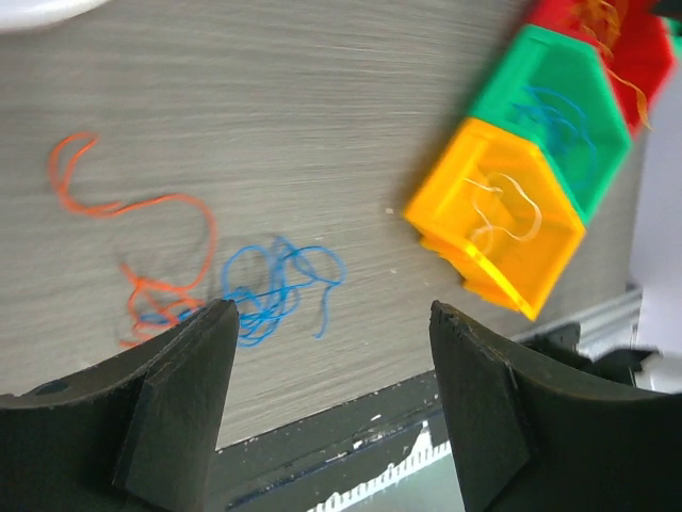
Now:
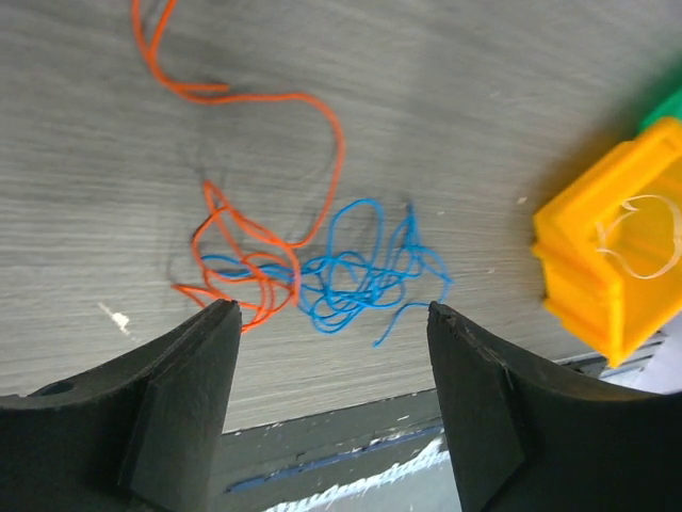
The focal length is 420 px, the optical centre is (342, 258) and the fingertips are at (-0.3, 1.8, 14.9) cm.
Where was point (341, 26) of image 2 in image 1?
[183, 144]
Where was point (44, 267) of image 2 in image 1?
[35, 344]
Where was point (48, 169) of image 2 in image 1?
[24, 280]
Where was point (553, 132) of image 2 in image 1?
[387, 156]
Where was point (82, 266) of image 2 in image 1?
[58, 338]
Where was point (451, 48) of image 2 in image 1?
[270, 131]
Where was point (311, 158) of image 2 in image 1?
[192, 229]
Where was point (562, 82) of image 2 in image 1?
[372, 123]
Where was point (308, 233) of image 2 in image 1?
[209, 280]
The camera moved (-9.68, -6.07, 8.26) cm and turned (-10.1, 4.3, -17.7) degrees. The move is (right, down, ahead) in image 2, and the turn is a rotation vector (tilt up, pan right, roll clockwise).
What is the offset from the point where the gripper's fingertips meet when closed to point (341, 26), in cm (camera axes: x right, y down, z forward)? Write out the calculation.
In image 1: (183, 144)
Lens distortion: small
Corrected for the turn = (183, 144) rotated by (10.1, -4.3, 17.7) degrees = (192, 1)
Shift in x = 192 - 341 = -149 px
Pixels from centre = 192 - 342 = -150 px
Depth = (focal length · move right - pixels from centre · move ahead) / shift = (420 · (-9.68) - (-150) · 8.26) / (-149) = (-4065.6 - (-1239)) / (-149) = -2826.6 / (-149) = 19.0 cm
Right of the camera = (x - centre x) · depth / focal length = (341 - 342) · 19.0 / 420 = 0.0 cm
Down from the camera = (y - centre y) · depth / focal length = (26 - 258) · 19.0 / 420 = -10.5 cm
From the fingertips = (right, down, depth) - fingertips = (0.0, -10.5, 19.0) - (-0.3, 1.8, 14.9) = (0.3, -12.3, 4.1) cm
Is that point where the fingertips would close? no
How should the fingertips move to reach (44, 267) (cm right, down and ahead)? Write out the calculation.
In image 1: (35, 344)
Lens distortion: small
Corrected for the turn = (35, 344) rotated by (10.1, -4.3, 17.7) degrees = (-17, 165)
Shift in y = 165 - 267 = -102 px
Pixels from centre = 165 - 258 = -93 px
Depth = (focal length · move down - pixels from centre · move ahead) / shift = (420 · (-6.07) - (-93) · 8.26) / (-102) = (-2549.4 - (-768.18)) / (-102) = -1781.22 / (-102) = 17.5 cm
Right of the camera ≈ -12.6 cm
Down from the camera ≈ 0.4 cm
From the fingertips = (right, down, depth) - fingertips = (-12.6, 0.4, 17.5) - (-0.3, 1.8, 14.9) = (-12.3, -1.4, 2.6) cm
Is that point where the fingertips would close? no
